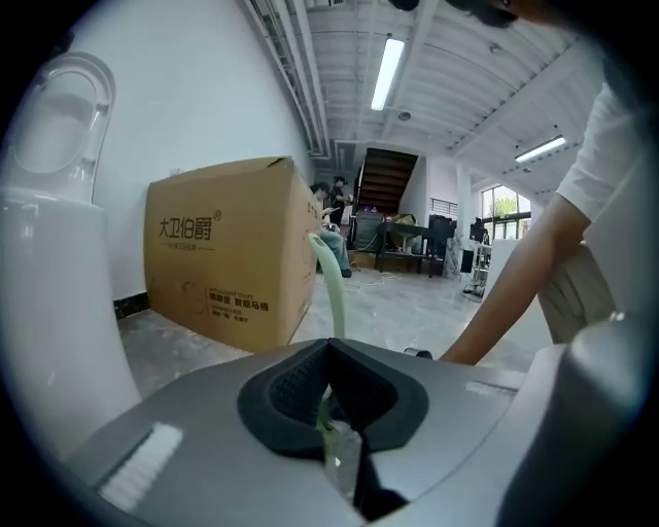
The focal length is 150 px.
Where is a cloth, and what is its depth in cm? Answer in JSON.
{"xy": [333, 240], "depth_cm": 186.9}
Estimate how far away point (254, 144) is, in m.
1.267
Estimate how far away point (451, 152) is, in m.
2.509
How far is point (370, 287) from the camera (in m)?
1.543
